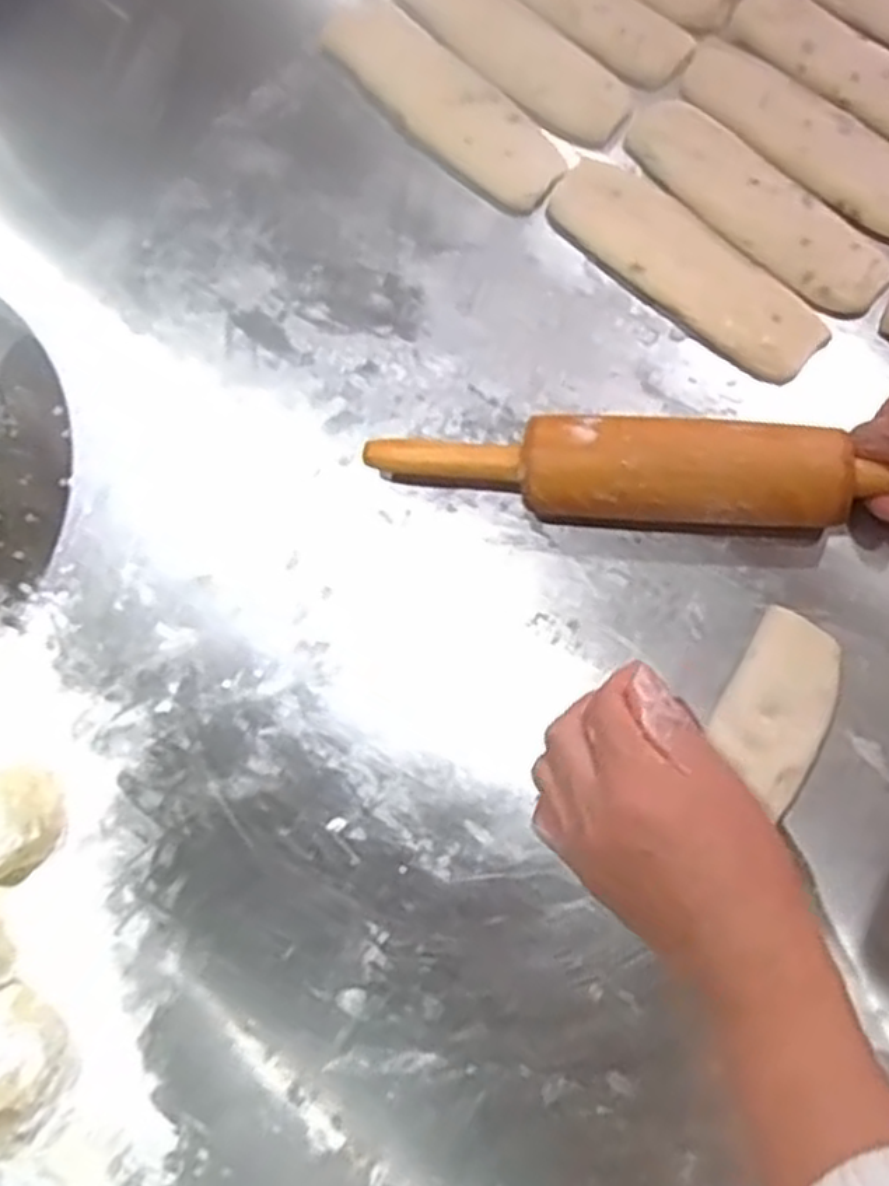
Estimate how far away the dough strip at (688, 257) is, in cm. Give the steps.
Opposite edges: (564, 176), (804, 366)
True size ≈ 18.0 cm
Size in the image = √((804 − 564)² + (366 − 176)²) = 306 px
Focal length ≈ 1000 px
Distance from the camera = focal length × true size ÷ size in the image = 1000 × 18.0 ÷ 306 = 58.8 cm
